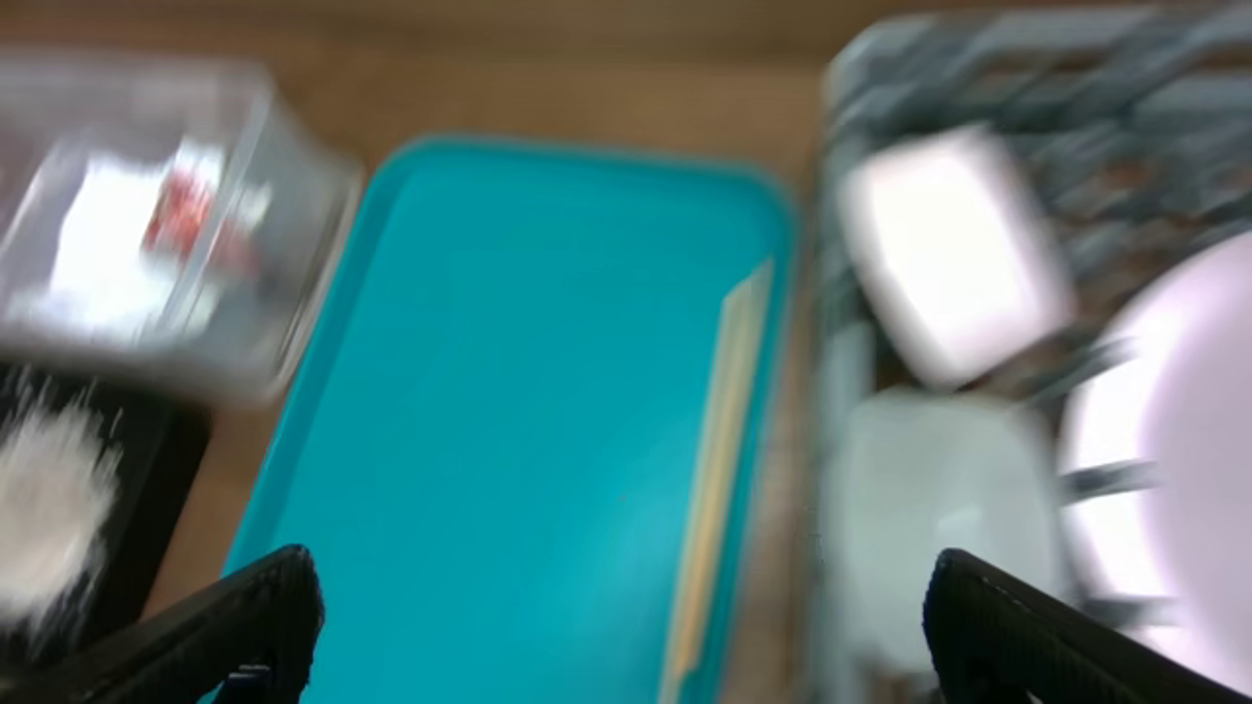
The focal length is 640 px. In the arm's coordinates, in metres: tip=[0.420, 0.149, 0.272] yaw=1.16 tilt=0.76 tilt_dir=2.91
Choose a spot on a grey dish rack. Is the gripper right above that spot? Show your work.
Grey dish rack: pixel (1110, 88)
Going straight down, the gripper lands at: (703, 564)
Gap right in the picture: about 0.224 m
Gap up in the picture: about 0.239 m
Picture right, in the arm's axes = (cos(yaw), sin(yaw)) = (cos(1.16), sin(1.16)) = (0.399, 0.917)
Picture up, in the arm's axes = (-sin(yaw), cos(yaw)) = (-0.917, 0.399)
Move = gap right * picture right + gap up * picture up = 0.224 * (0.399, 0.917) + 0.239 * (-0.917, 0.399) = (-0.130, 0.301) m
Target = tip + move = (0.420, 0.149) + (-0.130, 0.301) = (0.290, 0.450) m
Length of the move = sqrt((-0.130)^2 + 0.301^2) = 0.328 m
Lined up (within 0.02 m)? 0.328 >= 0.02, so no
